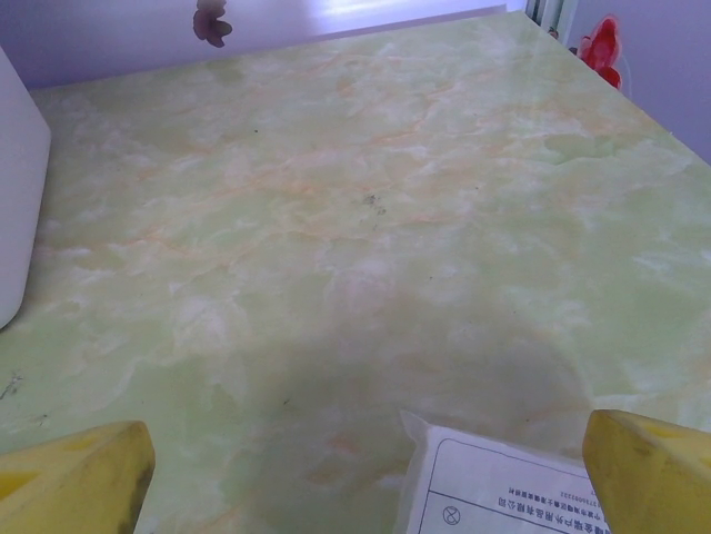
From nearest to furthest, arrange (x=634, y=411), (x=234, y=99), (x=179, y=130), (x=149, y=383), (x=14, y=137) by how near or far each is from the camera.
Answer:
(x=634, y=411)
(x=149, y=383)
(x=14, y=137)
(x=179, y=130)
(x=234, y=99)

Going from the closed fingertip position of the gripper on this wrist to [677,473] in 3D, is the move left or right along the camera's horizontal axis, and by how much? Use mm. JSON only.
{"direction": "right", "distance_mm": 48}

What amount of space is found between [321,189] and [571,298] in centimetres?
14.2

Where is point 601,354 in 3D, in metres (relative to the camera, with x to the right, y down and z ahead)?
(0.096, 0.034, 0.170)

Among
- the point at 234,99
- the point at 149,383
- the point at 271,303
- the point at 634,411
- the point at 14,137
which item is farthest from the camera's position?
the point at 234,99

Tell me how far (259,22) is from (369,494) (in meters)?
0.39

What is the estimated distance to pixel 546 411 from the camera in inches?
6.18

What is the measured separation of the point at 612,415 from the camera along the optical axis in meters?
0.09

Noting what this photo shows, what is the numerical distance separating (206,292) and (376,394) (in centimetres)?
9.6

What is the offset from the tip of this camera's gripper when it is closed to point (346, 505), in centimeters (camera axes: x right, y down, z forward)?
(-0.6, 4.2, 4.9)

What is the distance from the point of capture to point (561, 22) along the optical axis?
1.353 ft

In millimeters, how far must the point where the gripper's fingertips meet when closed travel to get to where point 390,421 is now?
70

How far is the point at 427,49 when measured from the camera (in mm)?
359

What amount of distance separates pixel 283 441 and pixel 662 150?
0.855ft

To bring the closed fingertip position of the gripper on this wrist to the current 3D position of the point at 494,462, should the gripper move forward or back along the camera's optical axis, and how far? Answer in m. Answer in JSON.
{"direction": "forward", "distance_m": 0.034}

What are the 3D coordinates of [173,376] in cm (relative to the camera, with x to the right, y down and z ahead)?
(-7.6, 4.5, 17.7)

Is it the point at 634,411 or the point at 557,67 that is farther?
the point at 557,67

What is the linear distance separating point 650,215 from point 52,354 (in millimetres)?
291

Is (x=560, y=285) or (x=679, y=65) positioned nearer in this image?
(x=560, y=285)

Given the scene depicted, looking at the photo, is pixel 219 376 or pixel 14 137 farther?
pixel 14 137

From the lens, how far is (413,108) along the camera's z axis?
300 millimetres

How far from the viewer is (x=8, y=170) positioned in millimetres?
219

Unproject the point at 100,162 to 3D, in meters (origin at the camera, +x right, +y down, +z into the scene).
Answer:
(-0.171, -0.069, 0.284)

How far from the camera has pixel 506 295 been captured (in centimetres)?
19.1

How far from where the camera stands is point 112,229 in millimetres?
240

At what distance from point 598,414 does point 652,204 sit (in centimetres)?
17.9

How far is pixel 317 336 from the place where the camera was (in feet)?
0.61
